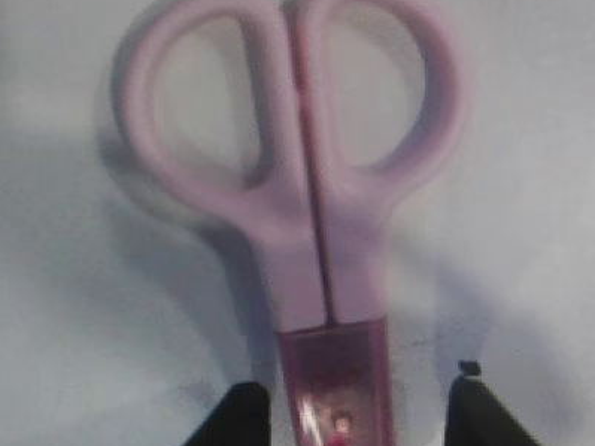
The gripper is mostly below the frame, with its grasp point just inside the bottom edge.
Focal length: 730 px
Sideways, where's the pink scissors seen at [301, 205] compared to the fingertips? 0.9 cm left.
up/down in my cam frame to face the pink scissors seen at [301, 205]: Up.
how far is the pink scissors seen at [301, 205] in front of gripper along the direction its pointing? 0.9 cm.
